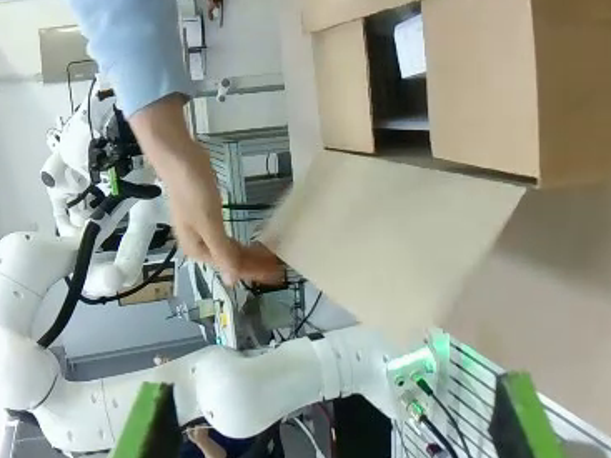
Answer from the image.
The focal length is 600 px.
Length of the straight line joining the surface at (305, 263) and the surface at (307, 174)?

~5.9 inches

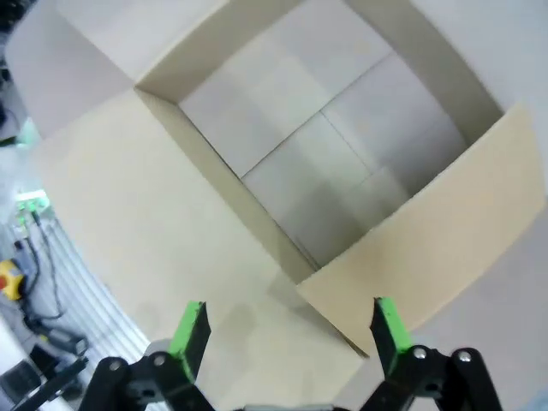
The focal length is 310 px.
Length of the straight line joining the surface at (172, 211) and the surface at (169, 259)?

~1.5 inches

